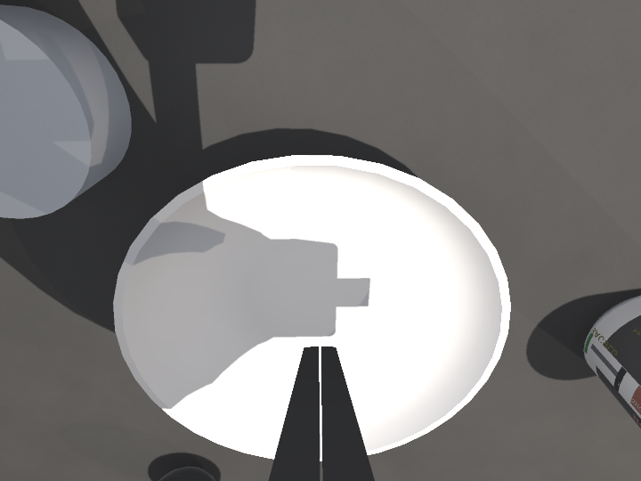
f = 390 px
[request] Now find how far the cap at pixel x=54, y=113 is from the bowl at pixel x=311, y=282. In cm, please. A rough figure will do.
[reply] 11 centimetres.
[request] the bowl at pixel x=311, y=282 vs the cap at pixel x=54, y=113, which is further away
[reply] The bowl.
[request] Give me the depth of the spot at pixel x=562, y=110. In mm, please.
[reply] 140 millimetres.
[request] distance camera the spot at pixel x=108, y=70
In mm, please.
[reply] 127 millimetres.
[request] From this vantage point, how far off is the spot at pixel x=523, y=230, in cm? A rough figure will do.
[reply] 16 centimetres.
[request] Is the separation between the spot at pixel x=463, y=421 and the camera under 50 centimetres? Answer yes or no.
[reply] Yes.
